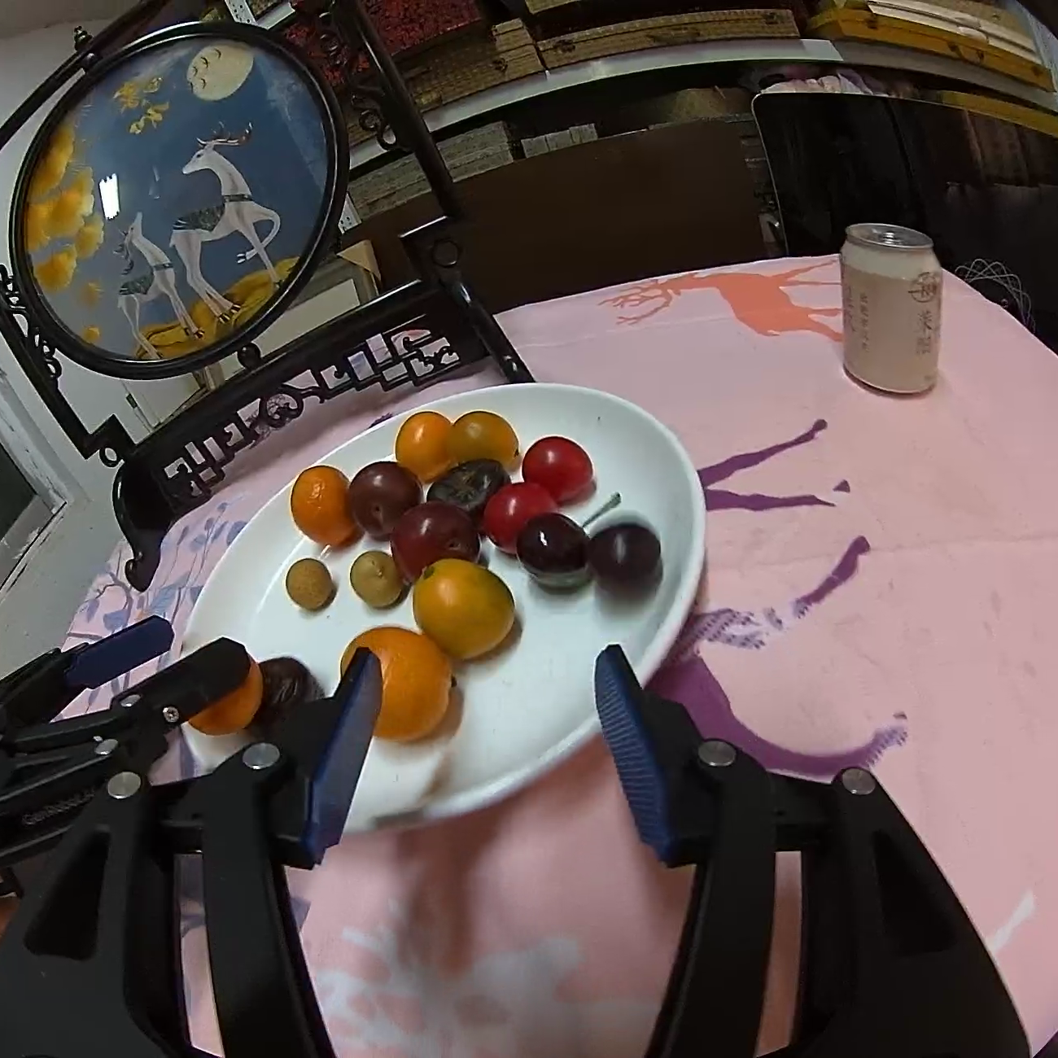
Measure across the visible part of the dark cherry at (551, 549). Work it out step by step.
Actual size ≈ 2.8 cm
Edges: (550, 513), (554, 587)
Apparent size = √((554 − 550)² + (587 − 513)²) = 74 px
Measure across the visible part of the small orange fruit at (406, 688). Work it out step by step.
Actual size ≈ 4.0 cm
Edges: (375, 627), (430, 733)
Apparent size = √((430 − 375)² + (733 − 627)²) = 119 px
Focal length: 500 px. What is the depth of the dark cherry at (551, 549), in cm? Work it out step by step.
Distance from the camera = focal length × actual size ÷ apparent size = 500 × 2.8 ÷ 74 = 18.9 cm
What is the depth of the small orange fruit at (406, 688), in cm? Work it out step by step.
Distance from the camera = focal length × actual size ÷ apparent size = 500 × 4.0 ÷ 119 = 16.8 cm
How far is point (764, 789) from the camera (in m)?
0.066
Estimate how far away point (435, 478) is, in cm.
27.6
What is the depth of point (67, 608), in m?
0.901
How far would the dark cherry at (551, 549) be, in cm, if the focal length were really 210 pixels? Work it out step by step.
Distance from the camera = focal length × actual size ÷ apparent size = 210 × 2.8 ÷ 74 = 7.9 cm
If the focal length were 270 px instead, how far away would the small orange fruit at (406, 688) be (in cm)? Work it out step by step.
Distance from the camera = focal length × actual size ÷ apparent size = 270 × 4.0 ÷ 119 = 9.1 cm
